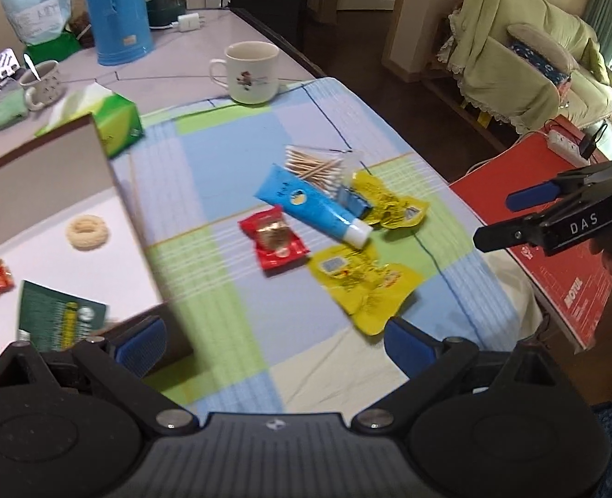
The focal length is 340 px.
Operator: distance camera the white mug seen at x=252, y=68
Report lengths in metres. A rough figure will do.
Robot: 0.44 metres
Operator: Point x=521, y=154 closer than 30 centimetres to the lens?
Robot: No
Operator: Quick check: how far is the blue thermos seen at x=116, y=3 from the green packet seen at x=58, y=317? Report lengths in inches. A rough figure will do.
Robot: 23 inches
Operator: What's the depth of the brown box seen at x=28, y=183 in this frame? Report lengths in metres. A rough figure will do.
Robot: 0.29 metres
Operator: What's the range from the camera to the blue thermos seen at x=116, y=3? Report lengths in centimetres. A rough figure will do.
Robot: 46 centimetres
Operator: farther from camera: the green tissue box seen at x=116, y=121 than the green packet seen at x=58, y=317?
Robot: Yes
